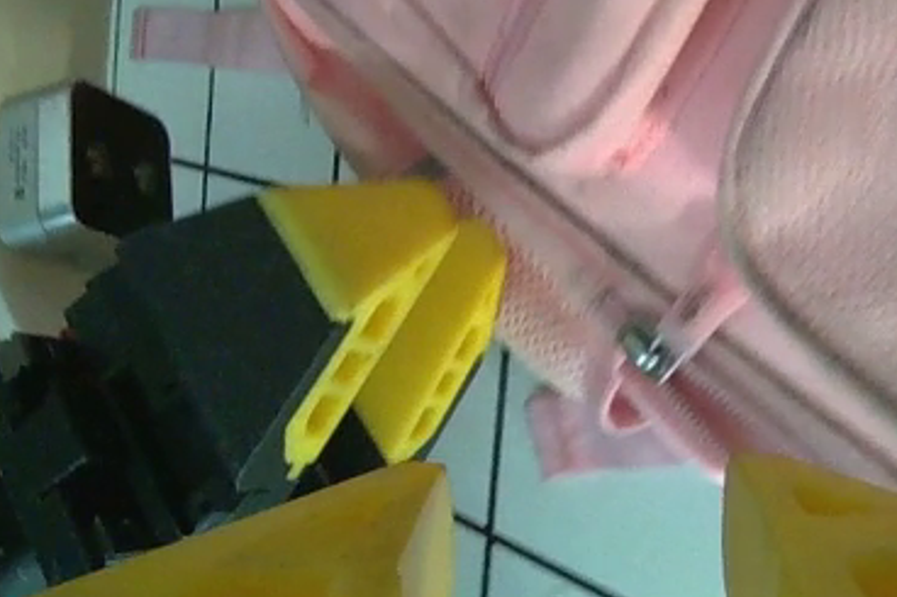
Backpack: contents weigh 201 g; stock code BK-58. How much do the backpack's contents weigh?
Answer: The backpack's contents weigh 201 g.
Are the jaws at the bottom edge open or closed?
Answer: They are open, with a wide gap between them.
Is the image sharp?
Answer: No, the image is rather soft and grainy.
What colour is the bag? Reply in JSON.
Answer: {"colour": "pink"}
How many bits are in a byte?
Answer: Eight bits
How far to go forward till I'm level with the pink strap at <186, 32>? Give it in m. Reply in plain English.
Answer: About 0.369 m, forward only.
